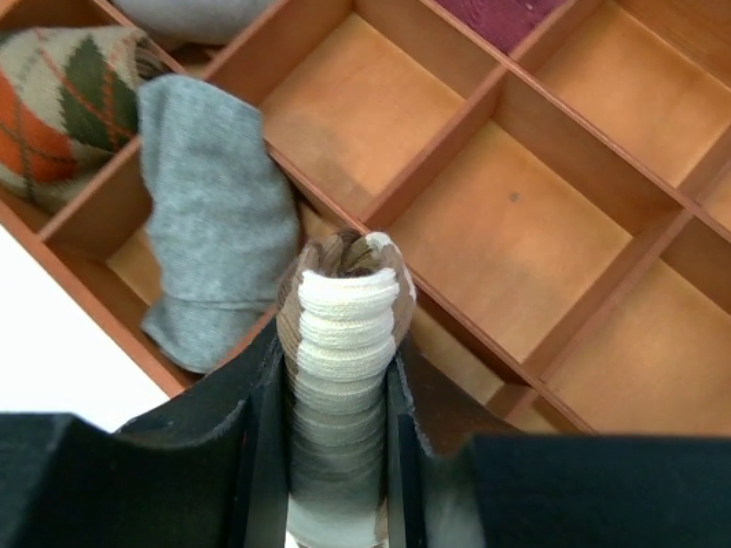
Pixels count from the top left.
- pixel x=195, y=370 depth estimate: 194 mm
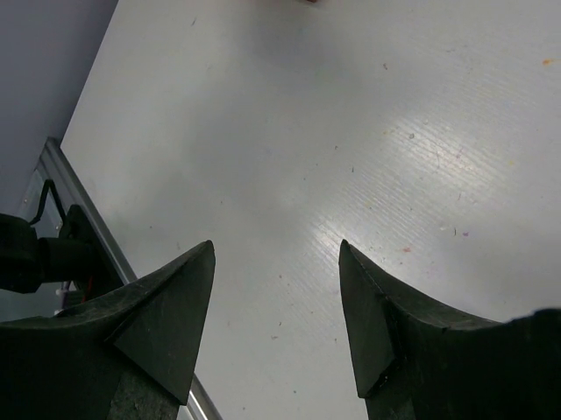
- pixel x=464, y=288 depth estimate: 231 mm
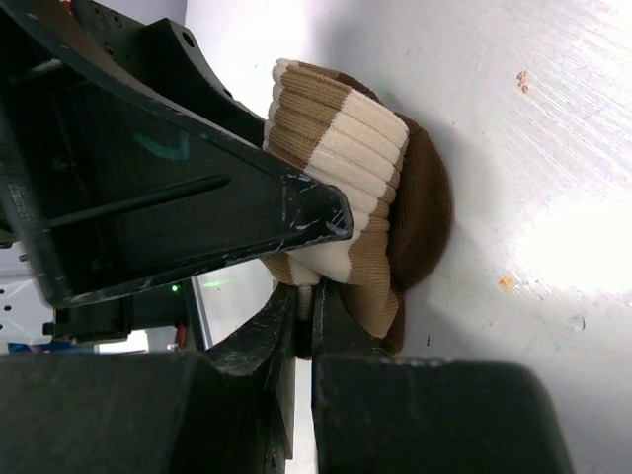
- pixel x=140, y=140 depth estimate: 108 mm
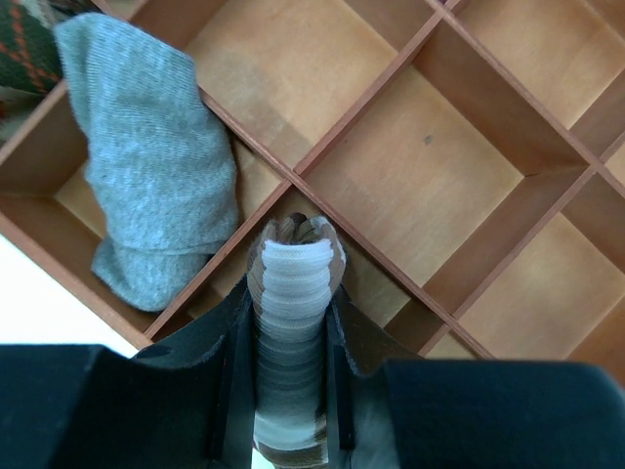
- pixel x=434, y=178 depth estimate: 190 mm
